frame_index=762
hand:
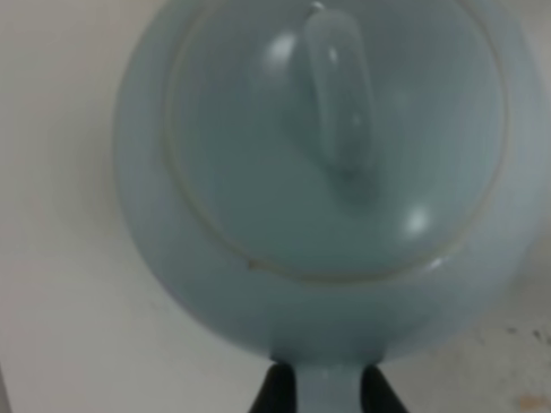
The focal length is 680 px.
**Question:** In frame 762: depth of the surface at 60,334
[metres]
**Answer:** 0.316

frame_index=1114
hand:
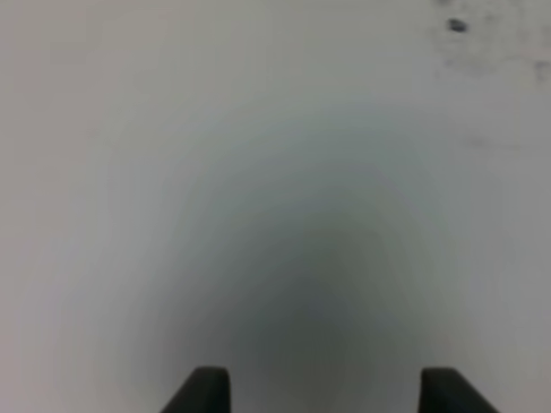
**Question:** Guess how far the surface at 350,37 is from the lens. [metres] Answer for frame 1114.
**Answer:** 0.392

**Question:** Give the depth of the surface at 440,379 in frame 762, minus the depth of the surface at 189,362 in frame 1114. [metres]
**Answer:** -0.091

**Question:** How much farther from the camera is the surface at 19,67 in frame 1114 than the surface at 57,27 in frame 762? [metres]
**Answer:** 0.112

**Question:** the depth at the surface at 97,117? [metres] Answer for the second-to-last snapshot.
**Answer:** 0.268

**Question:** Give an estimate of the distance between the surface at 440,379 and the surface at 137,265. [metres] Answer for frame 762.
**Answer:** 0.128

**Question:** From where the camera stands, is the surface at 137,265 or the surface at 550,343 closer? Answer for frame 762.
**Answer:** surface at 550,343

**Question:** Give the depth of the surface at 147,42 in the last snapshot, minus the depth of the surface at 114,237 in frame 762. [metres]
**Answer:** 0.104

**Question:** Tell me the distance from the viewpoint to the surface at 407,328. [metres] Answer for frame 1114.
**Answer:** 0.325

